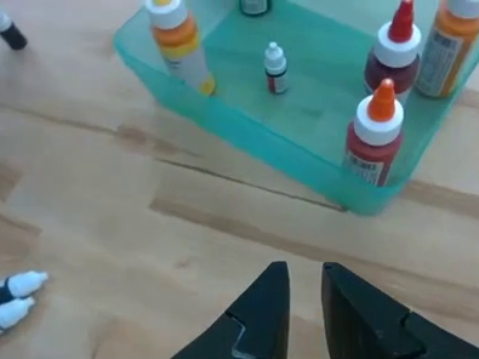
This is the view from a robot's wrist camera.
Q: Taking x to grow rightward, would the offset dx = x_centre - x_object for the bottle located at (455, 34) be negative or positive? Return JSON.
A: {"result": "negative"}
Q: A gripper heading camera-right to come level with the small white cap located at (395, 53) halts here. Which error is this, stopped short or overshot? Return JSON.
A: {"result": "stopped short"}
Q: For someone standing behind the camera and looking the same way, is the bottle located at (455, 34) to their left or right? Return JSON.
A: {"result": "right"}
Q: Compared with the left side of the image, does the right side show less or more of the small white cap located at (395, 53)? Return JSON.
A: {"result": "more"}
